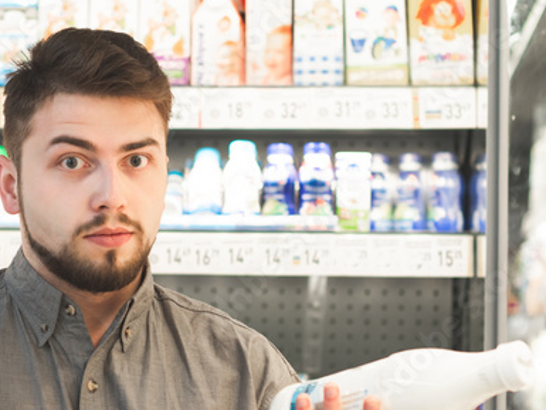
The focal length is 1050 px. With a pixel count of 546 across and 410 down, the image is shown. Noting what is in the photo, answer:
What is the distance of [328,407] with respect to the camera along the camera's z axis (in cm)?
111

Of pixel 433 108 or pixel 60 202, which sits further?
pixel 433 108

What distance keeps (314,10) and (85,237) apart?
4.56 ft

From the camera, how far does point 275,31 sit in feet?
8.46

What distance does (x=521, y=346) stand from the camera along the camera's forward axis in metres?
1.12

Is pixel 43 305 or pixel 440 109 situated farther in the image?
pixel 440 109

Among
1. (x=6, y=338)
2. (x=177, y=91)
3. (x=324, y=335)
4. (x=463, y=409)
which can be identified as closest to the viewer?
(x=463, y=409)

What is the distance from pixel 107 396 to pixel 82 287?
0.16 meters

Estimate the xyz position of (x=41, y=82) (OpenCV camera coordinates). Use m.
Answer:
(-0.30, -0.16, 1.38)

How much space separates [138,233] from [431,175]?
1.42 meters

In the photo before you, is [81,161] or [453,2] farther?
[453,2]

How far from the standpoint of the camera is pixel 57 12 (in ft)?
8.24

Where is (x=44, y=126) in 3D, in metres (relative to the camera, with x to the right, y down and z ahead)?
(-0.30, -0.10, 1.35)

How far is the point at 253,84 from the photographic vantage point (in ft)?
8.36

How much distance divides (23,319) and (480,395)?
0.62 m

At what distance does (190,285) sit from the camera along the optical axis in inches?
115

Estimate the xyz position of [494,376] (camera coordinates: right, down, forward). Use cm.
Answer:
(23, 18, 114)

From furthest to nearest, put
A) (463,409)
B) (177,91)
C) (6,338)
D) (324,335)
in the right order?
(324,335) → (177,91) → (6,338) → (463,409)

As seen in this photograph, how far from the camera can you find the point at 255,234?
2408 mm

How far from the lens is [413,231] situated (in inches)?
102

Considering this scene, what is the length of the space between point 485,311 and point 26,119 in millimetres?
1277

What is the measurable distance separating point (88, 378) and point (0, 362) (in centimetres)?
12

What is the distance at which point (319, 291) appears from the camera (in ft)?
9.50
